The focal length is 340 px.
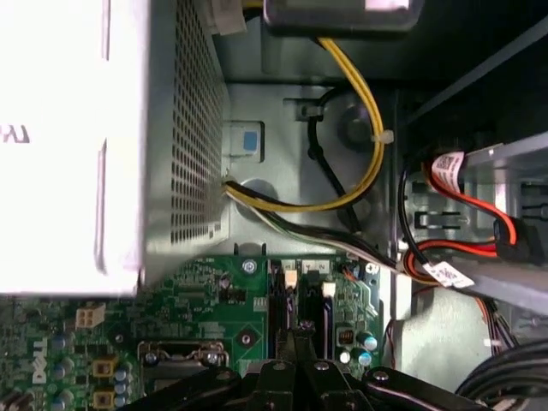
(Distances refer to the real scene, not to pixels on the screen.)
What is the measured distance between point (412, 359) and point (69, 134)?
23.1cm

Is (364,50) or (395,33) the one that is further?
(364,50)

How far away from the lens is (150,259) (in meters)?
0.065

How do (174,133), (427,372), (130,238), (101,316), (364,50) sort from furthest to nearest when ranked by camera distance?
(427,372)
(101,316)
(364,50)
(174,133)
(130,238)

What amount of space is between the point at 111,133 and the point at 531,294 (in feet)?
0.404

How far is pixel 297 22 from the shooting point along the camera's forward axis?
6.5 centimetres

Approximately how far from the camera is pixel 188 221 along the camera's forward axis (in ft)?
0.330

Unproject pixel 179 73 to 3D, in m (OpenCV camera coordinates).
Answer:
(-0.024, -0.035, 0.087)

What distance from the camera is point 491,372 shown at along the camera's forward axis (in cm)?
15.5

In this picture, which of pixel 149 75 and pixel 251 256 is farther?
pixel 251 256

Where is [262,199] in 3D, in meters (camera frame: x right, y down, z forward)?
(-0.006, -0.006, 0.184)

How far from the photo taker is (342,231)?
0.214 m

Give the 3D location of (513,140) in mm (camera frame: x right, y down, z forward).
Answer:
(87, -25, 121)

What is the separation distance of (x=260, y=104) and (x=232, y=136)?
0.028 metres

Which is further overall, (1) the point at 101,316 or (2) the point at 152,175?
(1) the point at 101,316

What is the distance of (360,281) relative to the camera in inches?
8.05

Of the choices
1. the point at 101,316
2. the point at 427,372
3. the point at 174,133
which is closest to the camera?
the point at 174,133

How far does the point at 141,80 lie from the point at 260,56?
132 mm

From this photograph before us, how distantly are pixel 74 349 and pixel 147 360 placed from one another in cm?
4.5

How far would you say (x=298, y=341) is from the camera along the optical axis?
0.440ft

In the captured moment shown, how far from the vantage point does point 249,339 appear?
20.2 centimetres

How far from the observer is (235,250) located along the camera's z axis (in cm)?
21.0

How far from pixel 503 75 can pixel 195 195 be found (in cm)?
12.1
